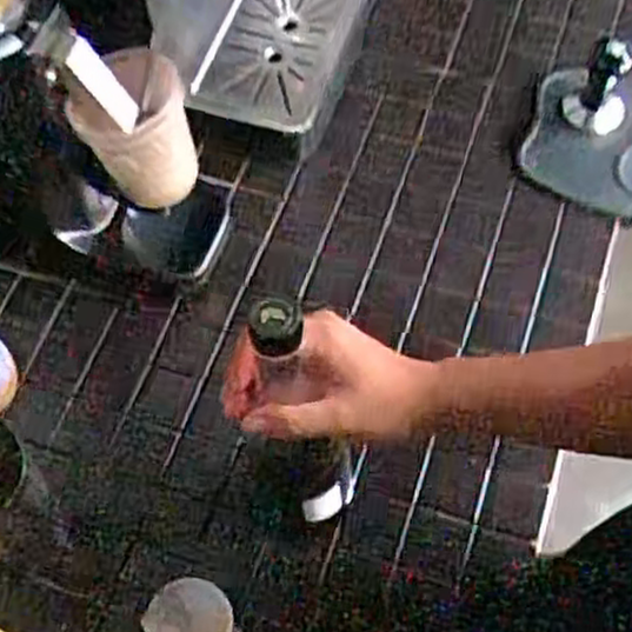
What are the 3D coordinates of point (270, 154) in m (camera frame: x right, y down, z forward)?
(-0.045, -0.157, 0.885)

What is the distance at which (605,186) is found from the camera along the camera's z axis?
0.876m

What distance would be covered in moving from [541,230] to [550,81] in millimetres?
175

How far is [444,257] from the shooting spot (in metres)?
0.853

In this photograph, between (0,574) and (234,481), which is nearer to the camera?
(0,574)

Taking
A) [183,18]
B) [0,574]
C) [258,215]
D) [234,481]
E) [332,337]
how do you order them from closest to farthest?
[332,337] → [0,574] → [234,481] → [183,18] → [258,215]

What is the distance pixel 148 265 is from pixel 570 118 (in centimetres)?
44.6

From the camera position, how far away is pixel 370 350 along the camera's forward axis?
0.558m

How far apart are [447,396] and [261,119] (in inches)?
16.47

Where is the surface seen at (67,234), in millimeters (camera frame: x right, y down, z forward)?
(-218, -71, 781)

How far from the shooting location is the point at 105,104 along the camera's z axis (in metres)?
0.675

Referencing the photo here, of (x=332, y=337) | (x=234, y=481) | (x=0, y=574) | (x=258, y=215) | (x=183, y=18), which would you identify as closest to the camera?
(x=332, y=337)

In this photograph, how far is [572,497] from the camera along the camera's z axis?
2.212 ft

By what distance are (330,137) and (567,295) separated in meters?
0.281

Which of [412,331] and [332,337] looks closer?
[332,337]

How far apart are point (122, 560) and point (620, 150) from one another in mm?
607

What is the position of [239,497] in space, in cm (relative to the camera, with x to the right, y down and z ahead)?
(-6.2, 14.7, 71.2)

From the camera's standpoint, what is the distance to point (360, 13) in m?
0.942

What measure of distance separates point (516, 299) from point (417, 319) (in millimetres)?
101

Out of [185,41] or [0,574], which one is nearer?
[0,574]

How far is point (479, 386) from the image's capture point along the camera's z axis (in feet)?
1.849

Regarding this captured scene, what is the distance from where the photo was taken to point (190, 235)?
0.847m

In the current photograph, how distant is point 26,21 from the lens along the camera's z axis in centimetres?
63.9
